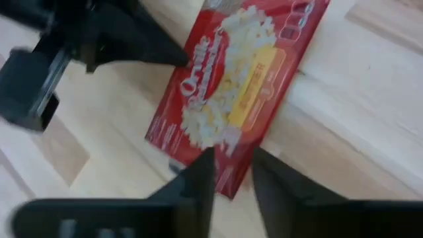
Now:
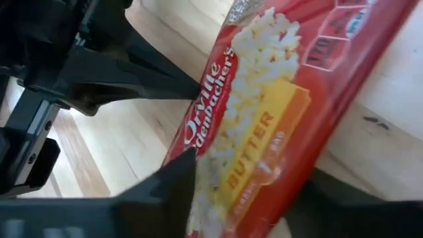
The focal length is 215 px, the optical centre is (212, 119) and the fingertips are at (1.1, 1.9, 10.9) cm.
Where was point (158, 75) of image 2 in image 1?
[163, 40]
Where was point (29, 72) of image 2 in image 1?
[55, 18]
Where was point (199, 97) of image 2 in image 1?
[190, 62]
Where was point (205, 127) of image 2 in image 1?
[206, 80]
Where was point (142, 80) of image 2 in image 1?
[150, 43]
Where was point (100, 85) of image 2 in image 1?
[115, 41]
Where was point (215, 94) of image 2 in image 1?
[210, 58]
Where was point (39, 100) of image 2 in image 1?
[56, 49]
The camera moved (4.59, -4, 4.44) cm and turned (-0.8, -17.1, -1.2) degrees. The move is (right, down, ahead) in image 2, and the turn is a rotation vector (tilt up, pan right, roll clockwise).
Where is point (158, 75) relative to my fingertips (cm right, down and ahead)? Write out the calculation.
Same point in image 1: (163, 40)
Lens distortion: small
Corrected for the turn = (163, 40) rotated by (0.8, 17.1, 1.2) degrees = (230, 38)
Shift in x = 230 - 158 = 72 px
Pixels from centre = 230 - 212 = 18 px
Depth = (focal length · move right - pixels from centre · move ahead) / shift = (215 · 4.59 - 18 · 4.44) / 72 = (986.85 - 79.92) / 72 = 906.93 / 72 = 12.6 cm
Right of the camera = (x - centre x) · depth / focal length = (158 - 212) · 12.6 / 215 = -3.2 cm
Down from the camera = (y - centre y) · depth / focal length = (75 - 119) · 12.6 / 215 = -2.6 cm
From the fingertips = (right, down, depth) - fingertips = (-3.2, -2.6, 12.6) - (1.1, 1.9, 10.9) = (-4.3, -4.5, 1.7) cm
Between the fingers? no
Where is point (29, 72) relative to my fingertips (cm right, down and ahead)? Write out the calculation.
Same point in image 1: (55, 18)
Lens distortion: small
Corrected for the turn = (55, 18) rotated by (0.8, 17.1, 1.2) degrees = (139, 27)
Shift in x = 139 - 29 = 110 px
Pixels from centre = 139 - 212 = -73 px
Depth = (focal length · move right - pixels from centre · move ahead) / shift = (215 · 4.59 - (-73) · 4.44) / 110 = (986.85 - (-324.12)) / 110 = 1310.97 / 110 = 11.9 cm
Right of the camera ≈ -10.3 cm
Down from the camera ≈ -2.7 cm
From the fingertips = (right, down, depth) - fingertips = (-10.3, -2.7, 11.9) - (1.1, 1.9, 10.9) = (-11.4, -4.6, 1.0) cm
Between the fingers? no
